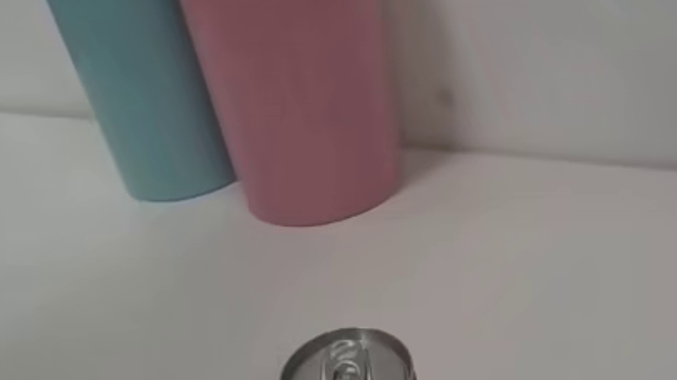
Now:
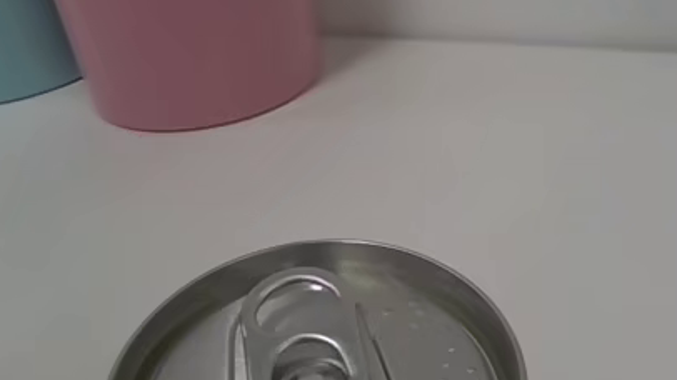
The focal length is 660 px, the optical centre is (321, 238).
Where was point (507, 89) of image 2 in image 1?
[531, 197]
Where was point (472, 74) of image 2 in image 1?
[509, 183]
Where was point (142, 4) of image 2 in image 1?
[280, 148]
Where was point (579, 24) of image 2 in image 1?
[594, 143]
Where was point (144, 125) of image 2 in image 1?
[278, 221]
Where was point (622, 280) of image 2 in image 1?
[568, 340]
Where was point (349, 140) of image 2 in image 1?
[414, 236]
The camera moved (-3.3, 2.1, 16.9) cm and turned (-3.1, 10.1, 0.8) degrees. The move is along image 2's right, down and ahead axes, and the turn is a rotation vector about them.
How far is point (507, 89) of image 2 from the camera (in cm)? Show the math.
Same point in image 1: (531, 197)
Lens distortion: small
Without the rotation = (531, 197) rotated by (3.1, -10.1, -0.8) degrees = (408, 161)
Parallax in x = 408 - 507 = -99 px
Pixels from centre = 408 - 321 = 87 px
Depth = (focal length * move right - pixels from centre * move ahead) / parallax = (660 * (-3.3) - 87 * 16.9) / (-99) = (-2178 - 1470.3) / (-99) = -3648.3 / (-99) = 36.9 cm
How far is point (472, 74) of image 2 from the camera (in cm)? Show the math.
Same point in image 1: (509, 183)
Lens distortion: small
Without the rotation = (509, 183) rotated by (3.1, -10.1, -0.8) degrees = (388, 147)
Parallax in x = 388 - 472 = -84 px
Pixels from centre = 388 - 321 = 67 px
Depth = (focal length * move right - pixels from centre * move ahead) / parallax = (660 * (-3.3) - 67 * 16.9) / (-84) = (-2178 - 1132.3) / (-84) = -3310.3 / (-84) = 39.4 cm
